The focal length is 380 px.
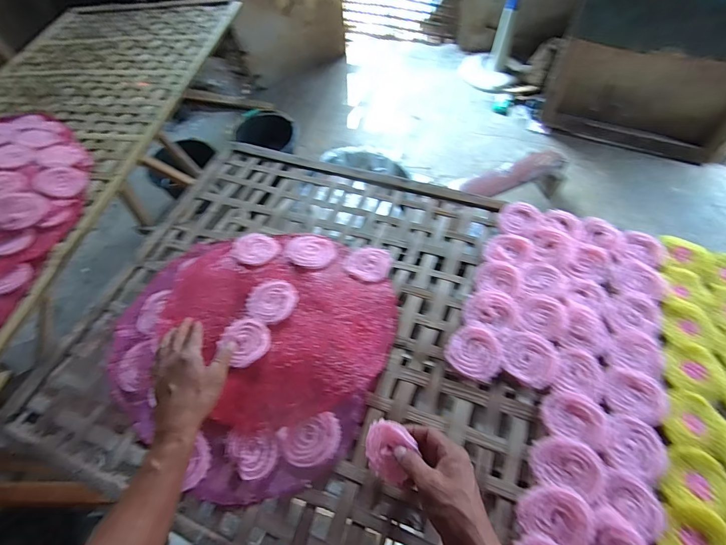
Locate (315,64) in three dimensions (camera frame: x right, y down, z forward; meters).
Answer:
(-0.287, -1.245, 2.276)

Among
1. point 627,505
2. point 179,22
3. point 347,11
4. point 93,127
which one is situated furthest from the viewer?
point 347,11

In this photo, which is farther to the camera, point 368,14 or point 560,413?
point 368,14

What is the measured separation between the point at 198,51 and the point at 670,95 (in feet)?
6.106

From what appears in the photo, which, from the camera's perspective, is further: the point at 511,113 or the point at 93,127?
the point at 511,113

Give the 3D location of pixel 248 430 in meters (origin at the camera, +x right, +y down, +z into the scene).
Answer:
(-0.154, 0.211, 0.508)

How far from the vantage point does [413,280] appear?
2.036 ft

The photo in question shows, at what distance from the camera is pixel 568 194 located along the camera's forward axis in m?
1.697

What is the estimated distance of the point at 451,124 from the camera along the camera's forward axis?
2031mm

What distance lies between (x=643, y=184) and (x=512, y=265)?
1592 millimetres

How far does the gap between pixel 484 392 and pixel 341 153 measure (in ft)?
4.535

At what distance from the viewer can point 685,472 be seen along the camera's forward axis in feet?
1.455

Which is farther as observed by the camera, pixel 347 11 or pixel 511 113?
pixel 347 11

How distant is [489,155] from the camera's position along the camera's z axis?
1905mm

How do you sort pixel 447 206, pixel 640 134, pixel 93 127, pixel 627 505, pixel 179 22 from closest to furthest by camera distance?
pixel 627 505 → pixel 447 206 → pixel 93 127 → pixel 179 22 → pixel 640 134

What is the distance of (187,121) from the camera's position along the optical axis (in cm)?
209.5

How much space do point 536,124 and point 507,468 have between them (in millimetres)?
1916

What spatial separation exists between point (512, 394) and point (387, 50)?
2.409 m

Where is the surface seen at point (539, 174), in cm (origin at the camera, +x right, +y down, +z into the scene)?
(77.9, -43.2, 167.3)

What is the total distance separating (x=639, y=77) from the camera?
1617mm

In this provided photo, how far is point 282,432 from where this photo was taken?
50.6cm

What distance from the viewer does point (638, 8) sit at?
142.6cm

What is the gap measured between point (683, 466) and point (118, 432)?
2.378 ft
